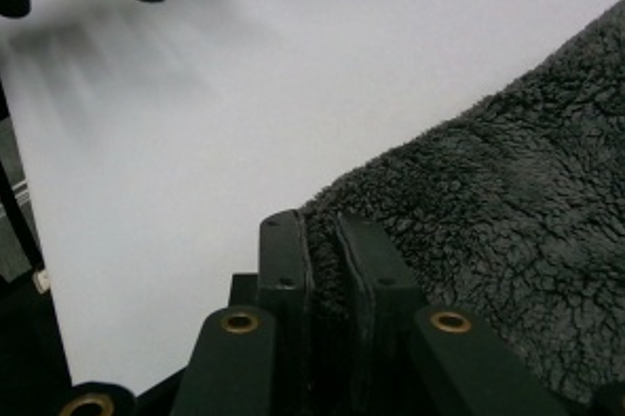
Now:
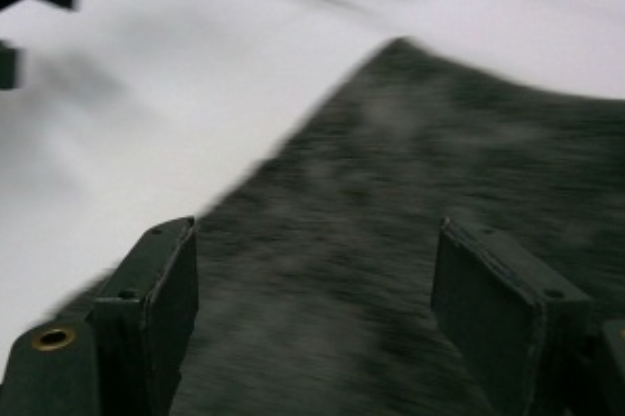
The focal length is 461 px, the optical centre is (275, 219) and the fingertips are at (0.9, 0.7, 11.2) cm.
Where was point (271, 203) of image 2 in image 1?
[518, 154]
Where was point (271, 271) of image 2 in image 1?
[540, 253]
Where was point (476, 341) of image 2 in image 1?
out of view
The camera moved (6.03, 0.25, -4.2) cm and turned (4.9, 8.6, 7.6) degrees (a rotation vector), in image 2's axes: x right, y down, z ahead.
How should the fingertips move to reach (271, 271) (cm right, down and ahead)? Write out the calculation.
In image 1: (540, 253)
Lens distortion: small
Corrected for the turn = (540, 253) rotated by (-4.9, -8.6, -7.6) degrees = (461, 260)
Parallax in x = 461 - 271 = 190 px
Pixels from centre = 461 - 275 = 186 px
Depth = (focal length · move right - pixels from centre · move ahead) / parallax = (461 · 6.03 - 186 · (-4.2)) / 190 = (2779.83 - (-781.2)) / 190 = 3561.03 / 190 = 18.7 cm
Right of the camera = (x - centre x) · depth / focal length = (271 - 275) · 18.7 / 461 = -0.2 cm
Down from the camera = (y - centre y) · depth / focal length = (271 - 219) · 18.7 / 461 = 2.1 cm
Offset = (right, down, depth) - fingertips = (-0.2, 2.1, 18.7) - (0.9, 0.7, 11.2) = (-1.1, 1.4, 7.5) cm
Between the fingers? no
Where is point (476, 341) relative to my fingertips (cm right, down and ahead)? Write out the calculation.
In image 1: out of view, so can't triangulate
Depth by eye ≈ 8.6 cm
Right of the camera = (x - centre x) · depth / focal length = (476 - 275) · 8.6 / 461 = 3.7 cm
Down from the camera = (y - centre y) · depth / focal length = (341 - 219) · 8.6 / 461 = 2.3 cm
Offset = (right, down, depth) - fingertips = (3.7, 2.3, 8.6) - (0.9, 0.7, 11.2) = (2.8, 1.6, -2.6) cm
Between the fingers? maybe
